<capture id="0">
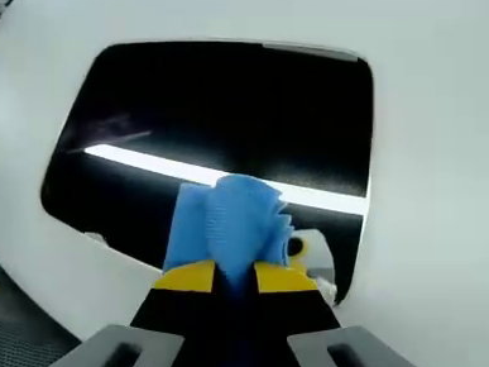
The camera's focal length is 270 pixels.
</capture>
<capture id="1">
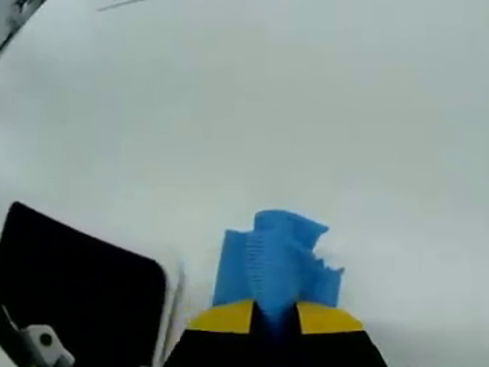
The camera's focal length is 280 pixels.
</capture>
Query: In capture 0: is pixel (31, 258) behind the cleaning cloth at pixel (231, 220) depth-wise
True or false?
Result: True.
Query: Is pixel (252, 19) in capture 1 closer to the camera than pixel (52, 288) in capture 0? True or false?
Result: False.
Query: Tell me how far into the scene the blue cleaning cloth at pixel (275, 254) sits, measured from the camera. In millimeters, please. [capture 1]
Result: 110
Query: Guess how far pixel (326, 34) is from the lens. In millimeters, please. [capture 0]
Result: 164
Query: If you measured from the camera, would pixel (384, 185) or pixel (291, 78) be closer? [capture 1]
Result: pixel (384, 185)
